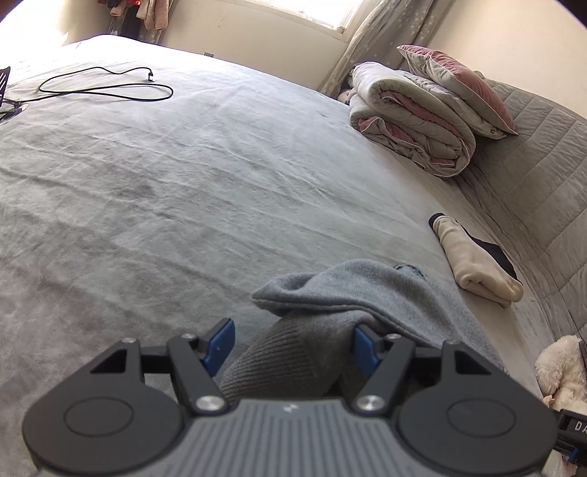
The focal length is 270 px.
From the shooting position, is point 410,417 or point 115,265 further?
point 115,265

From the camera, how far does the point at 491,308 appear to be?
1.365ft

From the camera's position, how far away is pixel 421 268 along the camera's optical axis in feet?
1.293

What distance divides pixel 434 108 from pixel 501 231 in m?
0.497

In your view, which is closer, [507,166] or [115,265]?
[115,265]

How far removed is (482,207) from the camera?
32.62 inches

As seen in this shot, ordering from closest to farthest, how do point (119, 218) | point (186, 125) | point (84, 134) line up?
1. point (119, 218)
2. point (84, 134)
3. point (186, 125)

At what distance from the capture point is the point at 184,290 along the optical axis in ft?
0.698

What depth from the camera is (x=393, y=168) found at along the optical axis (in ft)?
2.340

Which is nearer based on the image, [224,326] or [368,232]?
[224,326]

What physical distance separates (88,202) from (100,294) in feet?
0.385

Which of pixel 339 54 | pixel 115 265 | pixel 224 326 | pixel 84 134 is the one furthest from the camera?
pixel 339 54

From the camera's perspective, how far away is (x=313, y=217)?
0.364 metres

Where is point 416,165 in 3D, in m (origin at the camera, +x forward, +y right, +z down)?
(0.887, 0.464, -0.338)

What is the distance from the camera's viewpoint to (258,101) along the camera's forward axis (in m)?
0.686

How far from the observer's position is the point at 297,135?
23.04 inches

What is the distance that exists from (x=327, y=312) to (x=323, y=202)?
0.283 m

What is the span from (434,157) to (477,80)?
378mm

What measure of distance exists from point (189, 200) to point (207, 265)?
0.095 meters

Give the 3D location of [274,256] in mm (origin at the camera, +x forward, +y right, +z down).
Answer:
(284, -15, -2)

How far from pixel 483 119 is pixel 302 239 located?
3.501ft

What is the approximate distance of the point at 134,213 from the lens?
0.243 m

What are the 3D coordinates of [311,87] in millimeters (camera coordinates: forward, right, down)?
(2057, 192, -1485)
